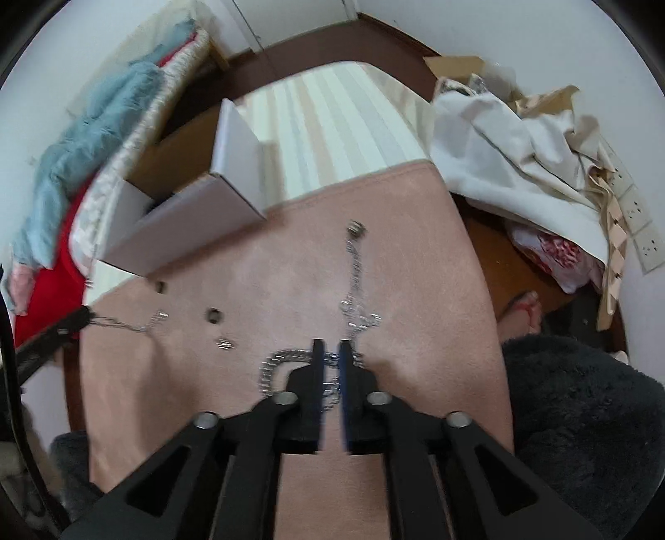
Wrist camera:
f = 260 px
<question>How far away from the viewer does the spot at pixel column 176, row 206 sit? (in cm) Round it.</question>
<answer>17 cm</answer>
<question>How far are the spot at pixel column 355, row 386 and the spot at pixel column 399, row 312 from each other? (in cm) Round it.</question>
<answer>9 cm</answer>
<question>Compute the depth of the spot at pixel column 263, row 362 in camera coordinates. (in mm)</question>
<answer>182 mm</answer>
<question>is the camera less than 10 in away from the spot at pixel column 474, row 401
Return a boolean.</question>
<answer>true</answer>
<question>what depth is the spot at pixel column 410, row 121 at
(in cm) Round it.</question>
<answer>32 cm</answer>
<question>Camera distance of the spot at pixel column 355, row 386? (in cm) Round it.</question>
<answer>9 cm</answer>
